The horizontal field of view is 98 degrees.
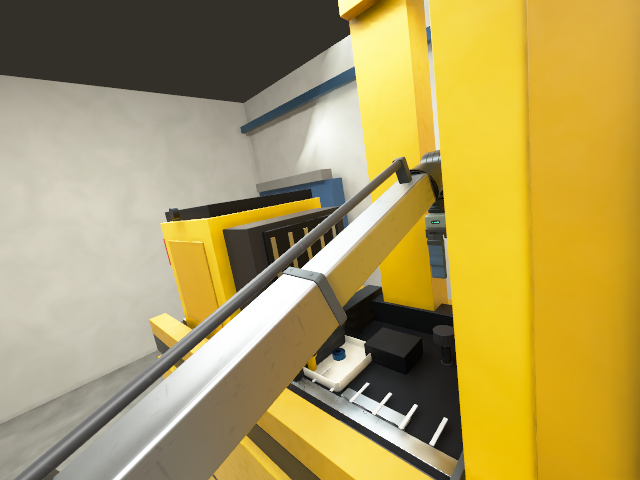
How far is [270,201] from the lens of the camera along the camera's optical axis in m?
0.99

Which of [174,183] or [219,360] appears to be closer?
[219,360]

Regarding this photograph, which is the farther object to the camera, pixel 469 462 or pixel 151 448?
pixel 469 462

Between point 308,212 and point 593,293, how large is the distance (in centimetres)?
78.2

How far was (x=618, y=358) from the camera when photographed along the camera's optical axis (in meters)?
0.24

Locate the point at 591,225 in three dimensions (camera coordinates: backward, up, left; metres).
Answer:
(-0.232, 0.012, -0.227)

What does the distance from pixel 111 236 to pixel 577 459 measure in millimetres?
3232

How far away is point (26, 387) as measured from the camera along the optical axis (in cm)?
223.2

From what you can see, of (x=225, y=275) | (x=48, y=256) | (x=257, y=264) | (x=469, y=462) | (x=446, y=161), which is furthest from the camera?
(x=48, y=256)

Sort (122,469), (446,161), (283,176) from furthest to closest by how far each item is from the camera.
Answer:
(283,176)
(446,161)
(122,469)

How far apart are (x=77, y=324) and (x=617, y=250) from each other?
10.959ft

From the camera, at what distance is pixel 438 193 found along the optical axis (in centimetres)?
51.4

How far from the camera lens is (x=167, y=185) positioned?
294.8cm

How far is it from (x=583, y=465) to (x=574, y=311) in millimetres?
166

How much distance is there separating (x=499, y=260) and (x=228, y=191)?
347.1cm

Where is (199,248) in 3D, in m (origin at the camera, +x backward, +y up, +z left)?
(-0.880, -0.027, 0.382)

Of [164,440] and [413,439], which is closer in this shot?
[164,440]

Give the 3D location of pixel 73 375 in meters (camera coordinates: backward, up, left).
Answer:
(-2.434, -1.189, 2.163)

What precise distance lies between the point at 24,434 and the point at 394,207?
3074 mm

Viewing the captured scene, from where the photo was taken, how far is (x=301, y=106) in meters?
2.91

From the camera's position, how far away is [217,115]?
3326mm

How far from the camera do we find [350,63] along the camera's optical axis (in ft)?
7.90

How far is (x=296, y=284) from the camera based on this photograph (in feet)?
1.13
